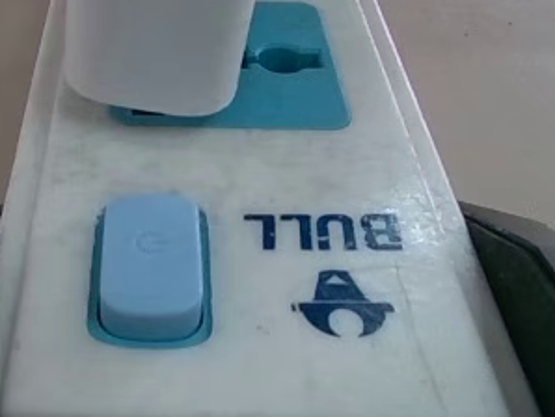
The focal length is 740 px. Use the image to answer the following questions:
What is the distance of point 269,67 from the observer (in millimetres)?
119

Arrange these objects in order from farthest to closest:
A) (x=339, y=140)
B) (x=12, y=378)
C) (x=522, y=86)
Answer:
(x=522, y=86) > (x=339, y=140) > (x=12, y=378)

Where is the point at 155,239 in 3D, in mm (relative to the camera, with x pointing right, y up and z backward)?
(-14, -3, -82)

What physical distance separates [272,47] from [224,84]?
0.02m

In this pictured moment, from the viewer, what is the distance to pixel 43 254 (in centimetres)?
8.2

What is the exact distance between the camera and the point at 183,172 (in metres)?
0.09

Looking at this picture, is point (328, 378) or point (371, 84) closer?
point (328, 378)

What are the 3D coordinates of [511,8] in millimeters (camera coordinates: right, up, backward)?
(61, 53, -204)

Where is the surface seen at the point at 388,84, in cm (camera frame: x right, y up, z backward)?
(1.6, 1.9, -11.5)

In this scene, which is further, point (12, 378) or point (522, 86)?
point (522, 86)

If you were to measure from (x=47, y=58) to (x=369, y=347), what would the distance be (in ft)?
0.22

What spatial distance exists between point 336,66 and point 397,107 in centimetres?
1.2

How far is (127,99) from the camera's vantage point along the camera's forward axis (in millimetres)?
96

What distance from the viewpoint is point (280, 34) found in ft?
0.39

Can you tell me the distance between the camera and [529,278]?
3.23 inches

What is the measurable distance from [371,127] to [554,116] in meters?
0.08

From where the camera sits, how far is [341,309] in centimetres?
8.2

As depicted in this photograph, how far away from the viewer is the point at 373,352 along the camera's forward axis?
0.08 meters

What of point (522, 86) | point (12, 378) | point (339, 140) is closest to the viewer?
point (12, 378)

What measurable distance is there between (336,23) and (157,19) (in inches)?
1.76

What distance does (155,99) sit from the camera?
0.316 feet

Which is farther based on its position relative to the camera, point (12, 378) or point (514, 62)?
point (514, 62)
